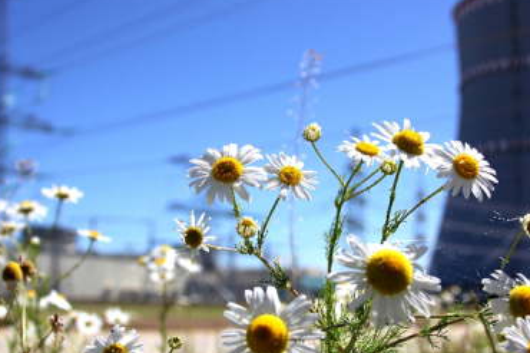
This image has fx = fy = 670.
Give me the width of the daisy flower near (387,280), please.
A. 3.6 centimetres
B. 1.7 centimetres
A
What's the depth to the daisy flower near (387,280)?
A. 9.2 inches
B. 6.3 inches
A
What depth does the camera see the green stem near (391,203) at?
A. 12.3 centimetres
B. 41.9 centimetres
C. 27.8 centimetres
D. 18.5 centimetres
C
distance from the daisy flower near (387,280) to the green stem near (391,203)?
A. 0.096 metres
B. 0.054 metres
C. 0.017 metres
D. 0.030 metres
B
